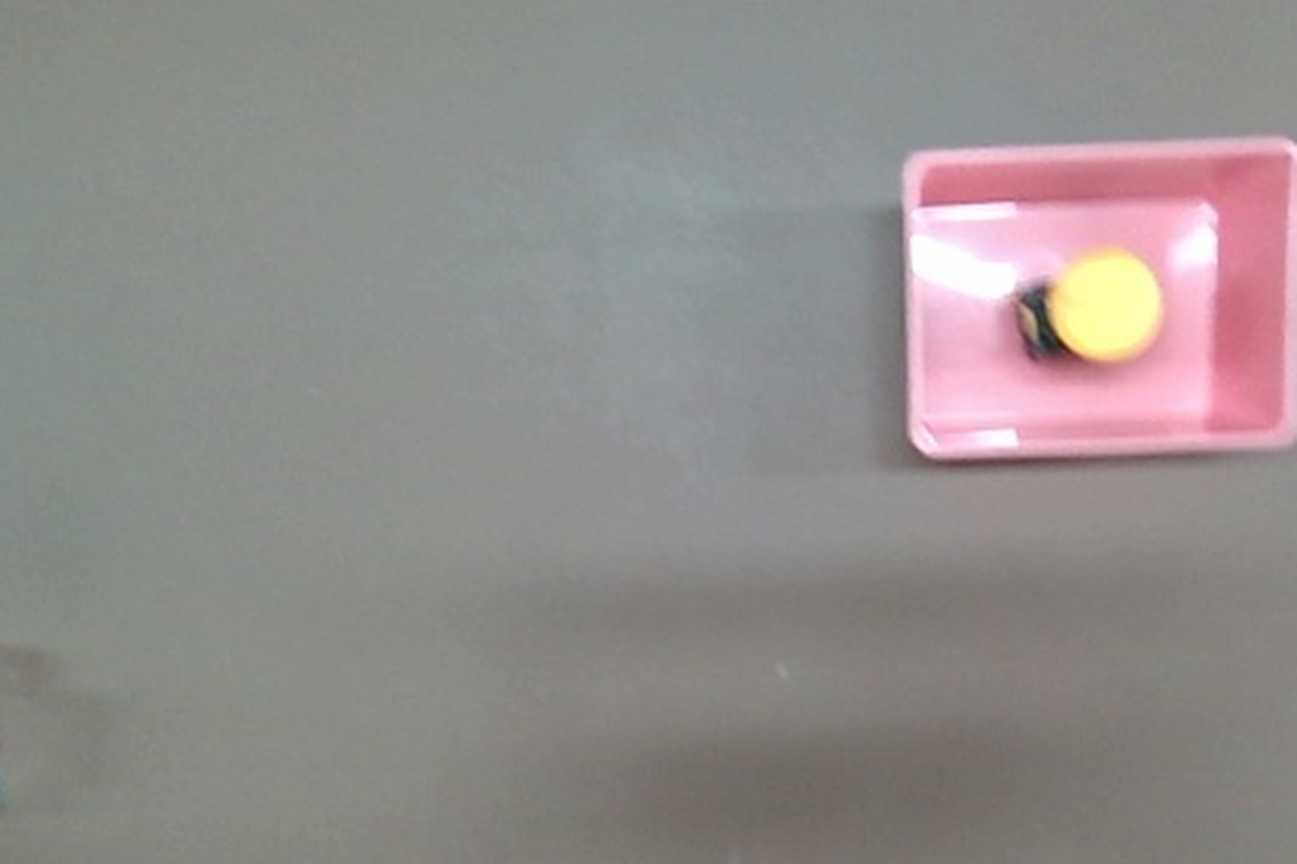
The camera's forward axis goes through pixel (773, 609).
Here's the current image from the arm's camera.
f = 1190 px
1. With axes x right, y down, z forward, give the vector in millimeters that goes from the camera to the yellow button.
(120, -109, 423)
